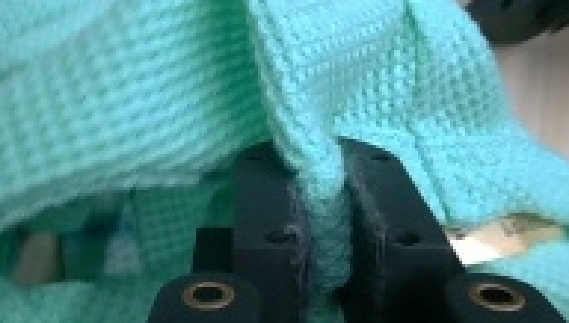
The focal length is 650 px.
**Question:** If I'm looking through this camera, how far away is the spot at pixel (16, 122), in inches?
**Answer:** Approx. 3.5 in

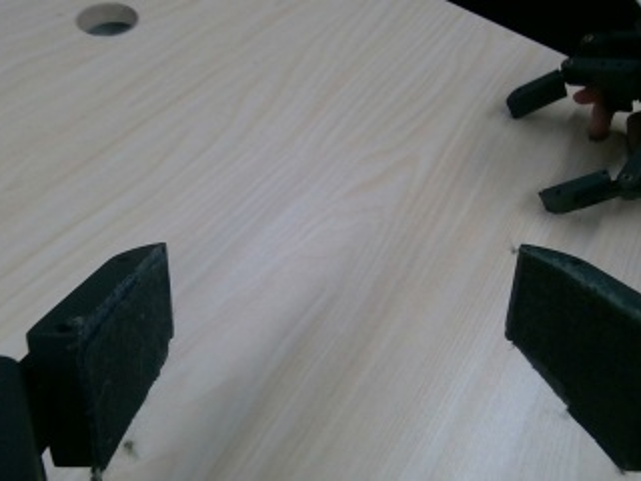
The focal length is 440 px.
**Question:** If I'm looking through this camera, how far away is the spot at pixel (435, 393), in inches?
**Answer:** Approx. 8.9 in

